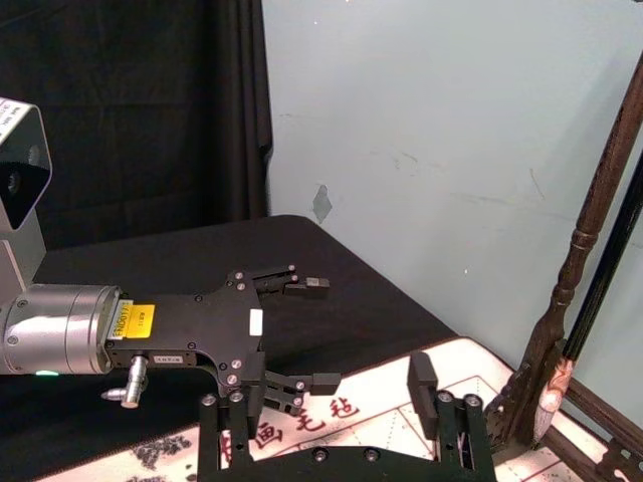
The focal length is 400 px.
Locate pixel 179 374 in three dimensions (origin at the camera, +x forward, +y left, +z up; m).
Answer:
(0.396, 0.141, -0.134)

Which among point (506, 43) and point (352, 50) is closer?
point (506, 43)

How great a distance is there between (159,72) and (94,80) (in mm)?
125

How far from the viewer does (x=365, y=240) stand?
61.7 centimetres

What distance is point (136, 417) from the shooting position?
34.7 cm

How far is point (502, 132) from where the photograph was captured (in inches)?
14.84

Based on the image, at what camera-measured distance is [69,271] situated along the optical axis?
579 mm

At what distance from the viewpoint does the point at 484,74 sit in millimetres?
382

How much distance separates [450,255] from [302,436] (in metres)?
0.260

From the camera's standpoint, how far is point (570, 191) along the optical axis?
1.089 feet

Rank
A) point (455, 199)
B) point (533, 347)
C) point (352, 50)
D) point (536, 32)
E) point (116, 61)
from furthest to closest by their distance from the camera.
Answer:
point (116, 61), point (352, 50), point (455, 199), point (536, 32), point (533, 347)

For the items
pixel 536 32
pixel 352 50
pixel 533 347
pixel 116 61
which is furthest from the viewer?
pixel 116 61

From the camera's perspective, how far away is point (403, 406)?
1.199 ft

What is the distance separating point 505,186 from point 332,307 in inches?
9.77

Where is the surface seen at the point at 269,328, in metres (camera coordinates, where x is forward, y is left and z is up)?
(0.468, 0.059, -0.104)

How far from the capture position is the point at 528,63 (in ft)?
1.125

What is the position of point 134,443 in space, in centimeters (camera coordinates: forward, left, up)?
(32.3, 15.3, -16.7)

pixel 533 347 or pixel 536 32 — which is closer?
pixel 533 347

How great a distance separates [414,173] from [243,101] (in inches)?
19.33

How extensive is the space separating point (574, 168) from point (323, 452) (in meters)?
0.328

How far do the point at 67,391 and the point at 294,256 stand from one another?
347 millimetres

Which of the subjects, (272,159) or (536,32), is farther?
(272,159)

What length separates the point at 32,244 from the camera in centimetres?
24.7
